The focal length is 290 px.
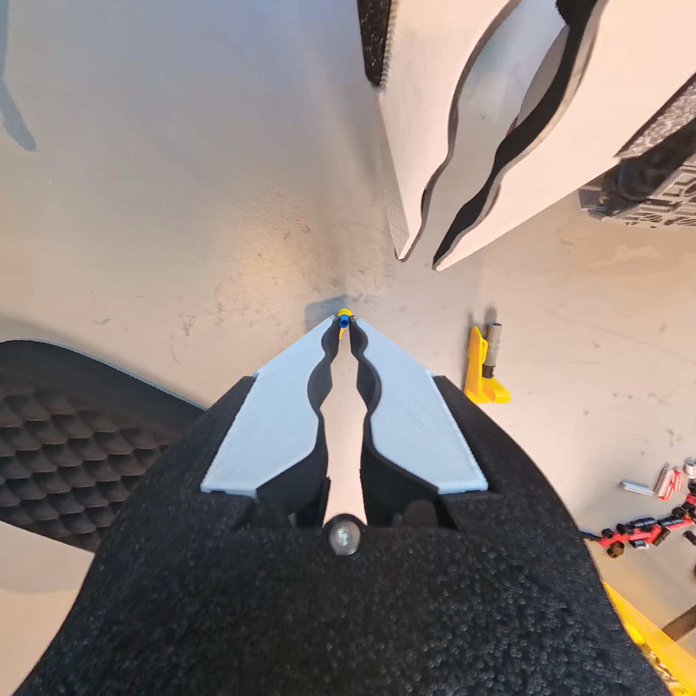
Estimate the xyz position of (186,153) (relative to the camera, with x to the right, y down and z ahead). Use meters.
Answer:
(-0.073, -0.088, 0.132)

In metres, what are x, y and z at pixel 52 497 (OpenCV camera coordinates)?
(-0.175, 0.089, 0.173)

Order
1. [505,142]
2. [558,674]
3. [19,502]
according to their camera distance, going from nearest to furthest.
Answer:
[558,674]
[505,142]
[19,502]

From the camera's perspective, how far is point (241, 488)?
63mm

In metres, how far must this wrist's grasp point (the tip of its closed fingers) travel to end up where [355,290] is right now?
0.017

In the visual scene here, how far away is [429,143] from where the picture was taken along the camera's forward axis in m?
0.080

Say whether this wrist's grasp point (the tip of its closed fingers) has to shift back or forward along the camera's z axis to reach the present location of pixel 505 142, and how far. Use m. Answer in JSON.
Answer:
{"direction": "back", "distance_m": 0.067}

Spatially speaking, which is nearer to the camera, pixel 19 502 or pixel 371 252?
pixel 371 252

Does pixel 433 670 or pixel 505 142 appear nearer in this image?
pixel 433 670

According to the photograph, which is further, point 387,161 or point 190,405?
point 190,405

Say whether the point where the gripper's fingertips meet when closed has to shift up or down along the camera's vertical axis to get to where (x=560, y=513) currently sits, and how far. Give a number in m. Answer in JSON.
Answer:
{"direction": "down", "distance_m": 0.048}

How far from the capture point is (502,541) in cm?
5.5

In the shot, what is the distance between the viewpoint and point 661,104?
2.48 inches

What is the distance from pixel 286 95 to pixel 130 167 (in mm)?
78

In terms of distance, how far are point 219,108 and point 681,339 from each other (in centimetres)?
27.4

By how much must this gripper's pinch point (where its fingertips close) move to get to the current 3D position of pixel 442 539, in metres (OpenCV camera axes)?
(0.017, 0.048, -0.101)

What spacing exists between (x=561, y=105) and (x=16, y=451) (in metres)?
0.275

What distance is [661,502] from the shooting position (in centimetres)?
21.8

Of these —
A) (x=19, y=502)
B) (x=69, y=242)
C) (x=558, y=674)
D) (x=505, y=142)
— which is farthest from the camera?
(x=19, y=502)

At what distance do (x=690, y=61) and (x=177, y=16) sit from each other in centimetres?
16.5

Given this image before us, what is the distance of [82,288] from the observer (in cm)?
15.1

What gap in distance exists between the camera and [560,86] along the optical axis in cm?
6.8

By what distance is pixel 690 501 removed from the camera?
21.5 centimetres

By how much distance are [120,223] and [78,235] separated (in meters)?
0.022

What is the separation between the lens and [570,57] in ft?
0.209

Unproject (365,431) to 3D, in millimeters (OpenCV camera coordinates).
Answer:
(5, 22, 77)

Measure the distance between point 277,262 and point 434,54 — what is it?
10.4 cm
